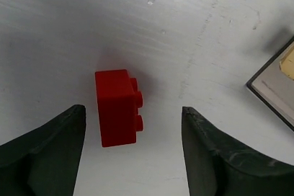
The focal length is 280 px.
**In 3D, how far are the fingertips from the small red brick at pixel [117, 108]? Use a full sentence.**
The gap between the jaw tips and the small red brick at pixel [117, 108] is about 0.4in.

